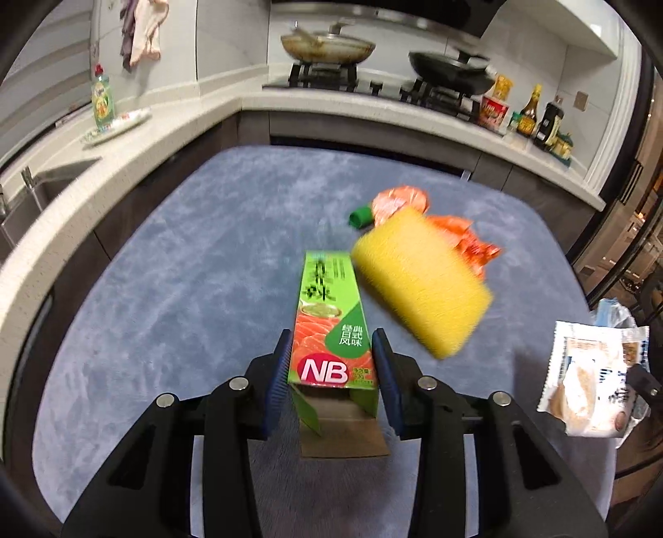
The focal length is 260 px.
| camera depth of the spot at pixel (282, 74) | 87.2 cm |
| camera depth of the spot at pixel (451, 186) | 40.1 cm |
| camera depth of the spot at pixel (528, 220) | 37.3 cm |
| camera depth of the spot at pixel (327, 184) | 36.0 cm |
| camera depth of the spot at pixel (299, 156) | 42.5 cm |
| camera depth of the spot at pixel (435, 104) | 64.4 cm |
